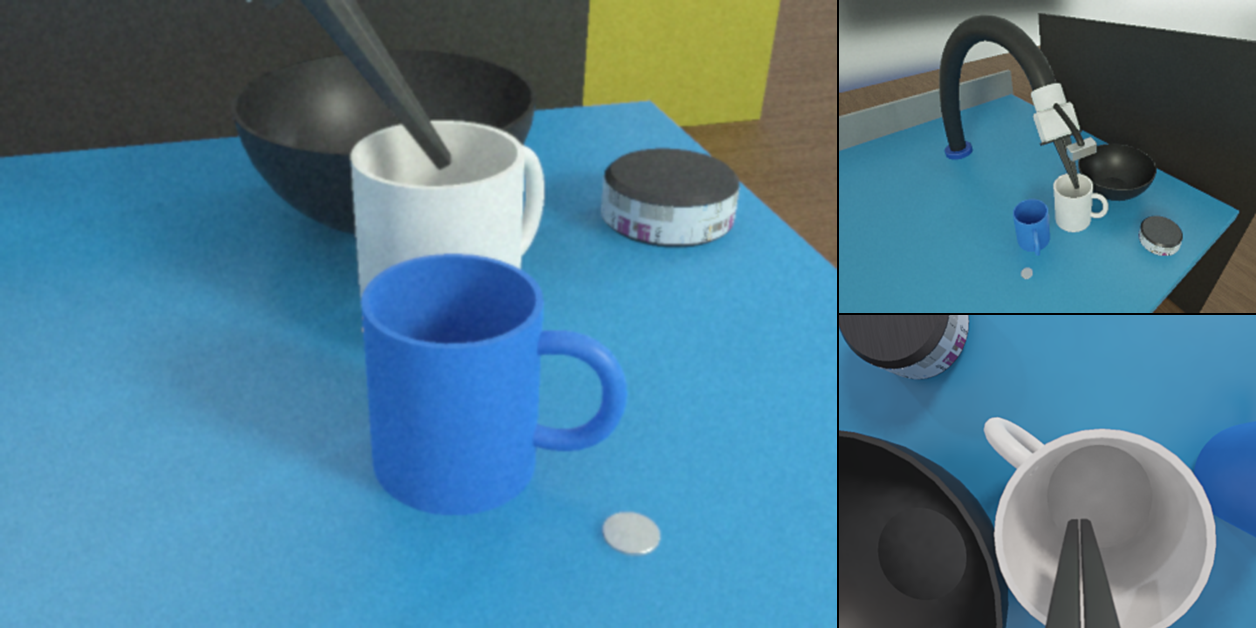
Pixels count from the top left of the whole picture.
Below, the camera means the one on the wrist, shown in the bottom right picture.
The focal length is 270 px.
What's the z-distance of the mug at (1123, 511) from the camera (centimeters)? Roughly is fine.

20 cm

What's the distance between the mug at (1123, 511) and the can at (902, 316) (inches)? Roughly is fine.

8 in

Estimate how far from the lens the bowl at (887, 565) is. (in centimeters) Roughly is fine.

24 cm

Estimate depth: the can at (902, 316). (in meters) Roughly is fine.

0.19 m

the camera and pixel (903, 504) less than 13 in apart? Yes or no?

yes

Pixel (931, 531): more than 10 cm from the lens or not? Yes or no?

yes

